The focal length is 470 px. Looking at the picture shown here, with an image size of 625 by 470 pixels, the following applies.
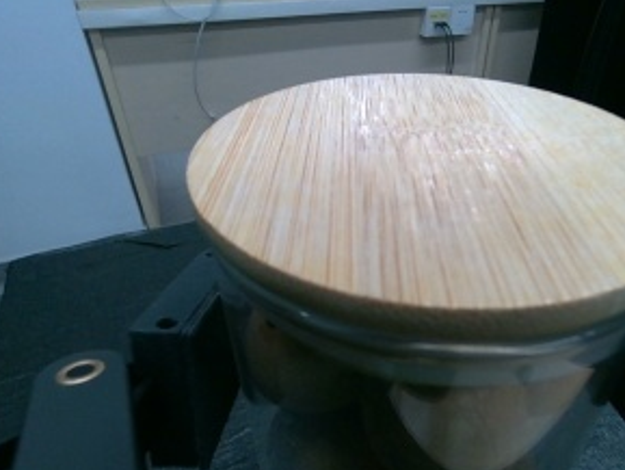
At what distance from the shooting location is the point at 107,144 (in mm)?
1324

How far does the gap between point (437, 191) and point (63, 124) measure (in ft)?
4.569

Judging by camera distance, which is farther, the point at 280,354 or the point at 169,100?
the point at 169,100

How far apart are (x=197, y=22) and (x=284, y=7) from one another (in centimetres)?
22.9

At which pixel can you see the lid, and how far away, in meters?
(442, 193), 0.064 meters

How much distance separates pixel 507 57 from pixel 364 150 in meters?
1.781

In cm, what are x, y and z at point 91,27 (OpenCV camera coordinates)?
(-51.9, -49.3, 116.4)

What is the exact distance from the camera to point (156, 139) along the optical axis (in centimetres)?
138.6

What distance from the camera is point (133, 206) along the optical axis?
1446 millimetres

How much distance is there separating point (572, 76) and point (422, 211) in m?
1.640

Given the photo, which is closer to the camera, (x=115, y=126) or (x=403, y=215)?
(x=403, y=215)

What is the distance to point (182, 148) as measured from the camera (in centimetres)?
142.2

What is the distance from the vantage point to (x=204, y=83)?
133.6cm

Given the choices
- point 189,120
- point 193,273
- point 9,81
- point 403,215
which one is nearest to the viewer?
point 403,215

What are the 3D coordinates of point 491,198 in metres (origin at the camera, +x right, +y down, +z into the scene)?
(0.025, -0.005, 0.062)

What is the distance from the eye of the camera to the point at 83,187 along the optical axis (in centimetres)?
136.8

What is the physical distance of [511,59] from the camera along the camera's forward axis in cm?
160.8

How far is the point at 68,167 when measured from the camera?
4.355 ft
